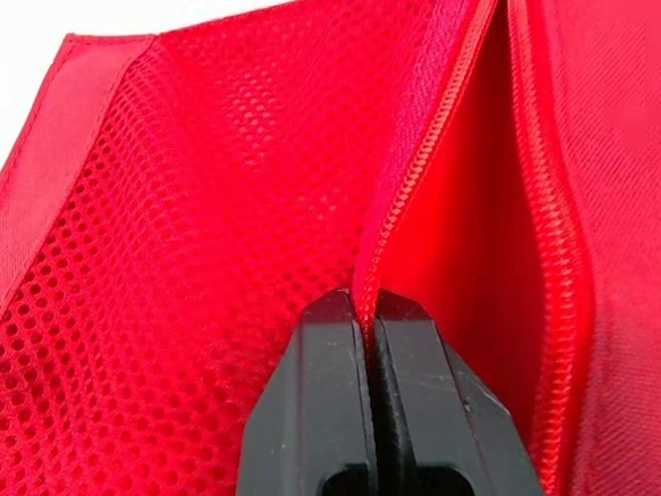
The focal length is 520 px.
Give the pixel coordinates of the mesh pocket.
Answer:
(188,241)

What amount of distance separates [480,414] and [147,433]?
0.064m

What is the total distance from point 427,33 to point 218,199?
60mm

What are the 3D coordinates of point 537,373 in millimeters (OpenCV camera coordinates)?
(33, 20, 82)

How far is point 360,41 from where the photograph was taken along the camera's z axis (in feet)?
0.426

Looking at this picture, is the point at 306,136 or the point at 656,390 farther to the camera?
the point at 306,136

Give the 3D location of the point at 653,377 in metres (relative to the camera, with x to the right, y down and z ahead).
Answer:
(0.051, 0.020, 0.082)

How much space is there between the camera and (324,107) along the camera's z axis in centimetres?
12.7

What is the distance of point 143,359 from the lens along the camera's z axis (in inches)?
4.14

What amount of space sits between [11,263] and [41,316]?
0.82 inches

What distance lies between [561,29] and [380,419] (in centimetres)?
8.4

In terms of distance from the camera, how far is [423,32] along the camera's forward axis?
0.385 feet

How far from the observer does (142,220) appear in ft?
0.417

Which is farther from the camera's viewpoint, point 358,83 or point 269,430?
point 358,83

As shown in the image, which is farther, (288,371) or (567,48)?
(567,48)

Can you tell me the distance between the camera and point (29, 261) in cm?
12.9

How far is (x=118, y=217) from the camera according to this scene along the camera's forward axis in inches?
5.19

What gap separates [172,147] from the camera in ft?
0.435
